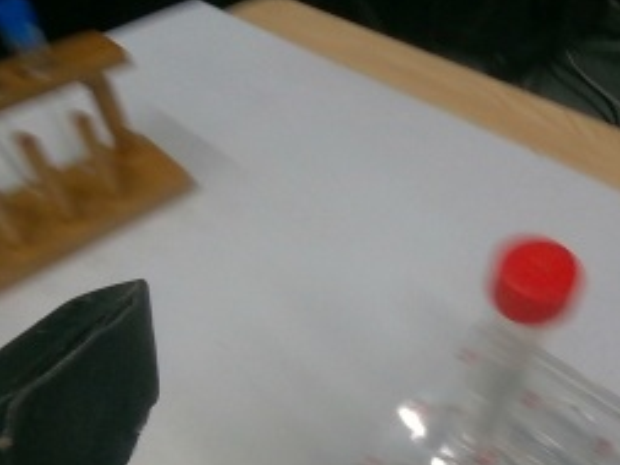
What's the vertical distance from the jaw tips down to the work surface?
5.3 in
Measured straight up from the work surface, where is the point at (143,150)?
0.6 in
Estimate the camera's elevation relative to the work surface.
8.8 in
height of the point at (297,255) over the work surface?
0.0 in
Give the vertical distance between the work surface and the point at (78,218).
0.6 in
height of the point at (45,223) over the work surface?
0.6 in
